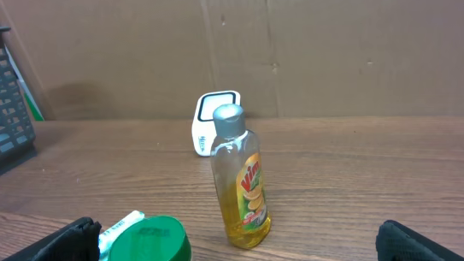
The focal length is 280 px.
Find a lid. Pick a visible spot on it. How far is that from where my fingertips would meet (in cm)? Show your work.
Where the fingertips would meet: at (244, 233), depth ≈ 9.5 cm
Lid: at (149, 252), depth ≈ 22.7 cm
Forward = object depth - fingertip depth = 22.7 - 9.5 = 13.2 cm
Right of the fingertips ≈ -7.8 cm
Down from the fingertips ≈ 6.5 cm
Distance = √(forward² + right² + down²) = √(13.2² + (-7.8)² + 6.5²) = 16.7 cm
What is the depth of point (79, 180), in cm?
51.9
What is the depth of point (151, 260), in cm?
21.9
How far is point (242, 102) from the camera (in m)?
0.667
